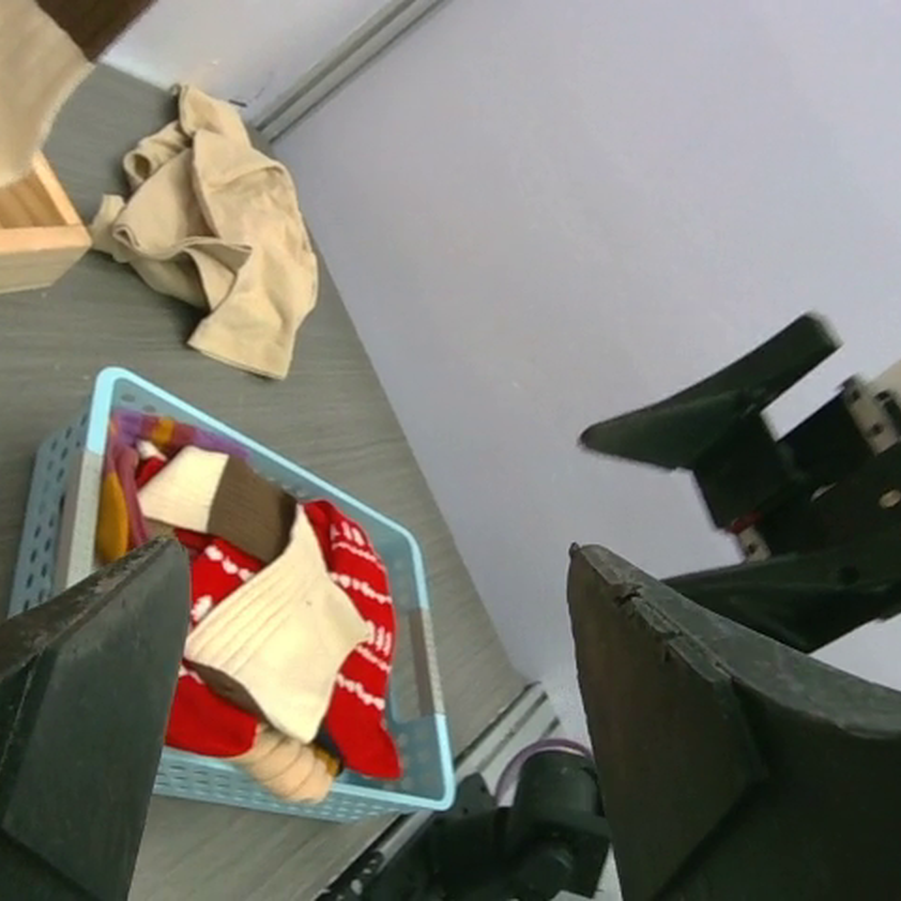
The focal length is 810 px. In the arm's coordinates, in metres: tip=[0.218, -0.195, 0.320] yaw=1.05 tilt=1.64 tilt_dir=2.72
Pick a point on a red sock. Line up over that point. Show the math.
Red sock: pixel (357, 708)
Going straight down, the gripper lands: left of the picture
Gap right in the picture ≈ 0.237 m
Gap up in the picture ≈ 0.150 m
Picture right, in the arm's axes = (cos(yaw), sin(yaw)) = (cos(1.05), sin(1.05)) = (0.498, 0.867)
Picture up, in the arm's axes = (-sin(yaw), cos(yaw)) = (-0.867, 0.498)
Move = gap right * picture right + gap up * picture up = 0.237 * (0.498, 0.867) + 0.150 * (-0.867, 0.498) = (-0.012, 0.280) m
New position = tip + move = (0.218, -0.195) + (-0.012, 0.280) = (0.206, 0.085) m
Length of the move = sqrt((-0.012)^2 + 0.280^2) = 0.280 m
Lined up before moving (within 0.02 m)? 0.280 >= 0.02, so no
